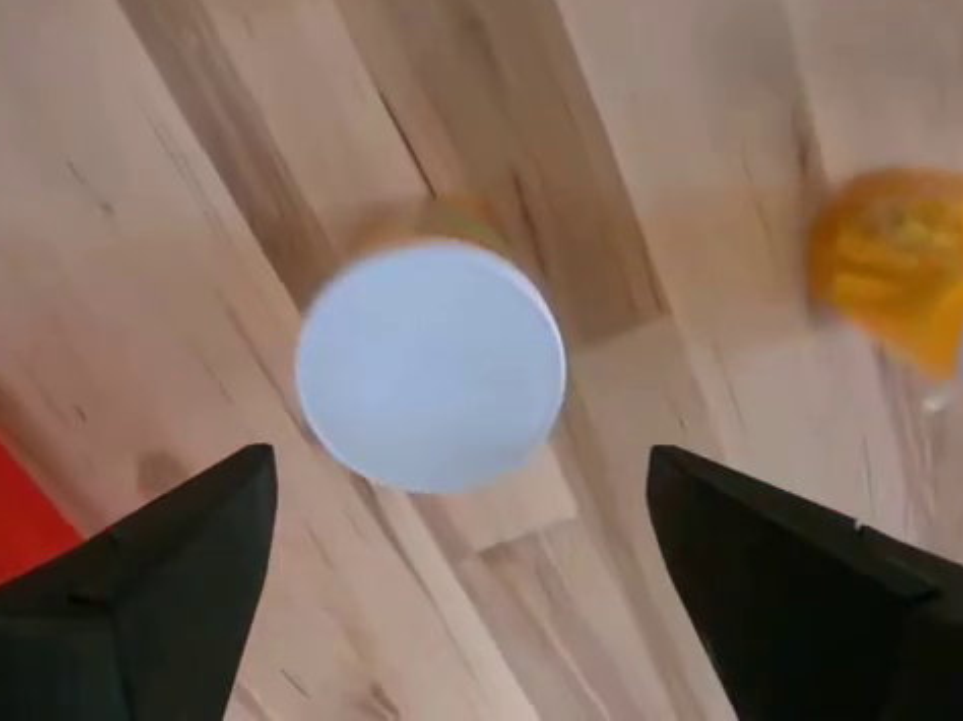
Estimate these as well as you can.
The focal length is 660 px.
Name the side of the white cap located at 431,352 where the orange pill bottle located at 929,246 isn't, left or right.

Left.

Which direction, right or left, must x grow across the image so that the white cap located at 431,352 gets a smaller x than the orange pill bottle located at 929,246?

Right.

